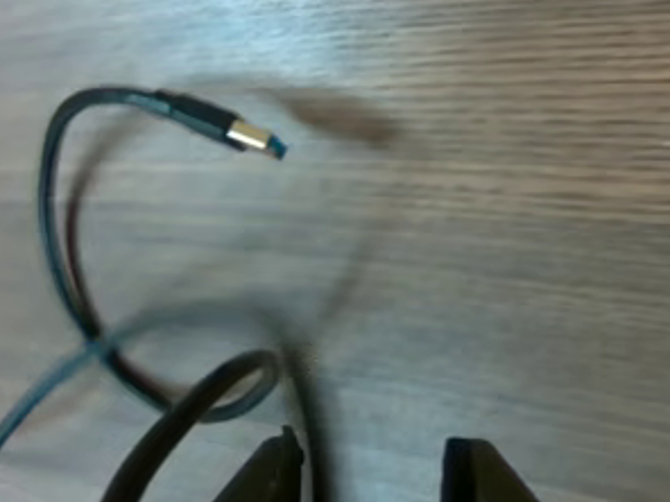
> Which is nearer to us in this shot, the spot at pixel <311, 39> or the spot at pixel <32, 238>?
the spot at pixel <311, 39>
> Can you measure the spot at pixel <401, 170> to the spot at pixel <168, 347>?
118 mm
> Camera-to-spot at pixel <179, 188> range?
251 mm
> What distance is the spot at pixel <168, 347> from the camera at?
275 mm
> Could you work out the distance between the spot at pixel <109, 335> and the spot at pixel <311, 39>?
144 mm
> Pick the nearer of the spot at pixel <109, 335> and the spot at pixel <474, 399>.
the spot at pixel <474, 399>
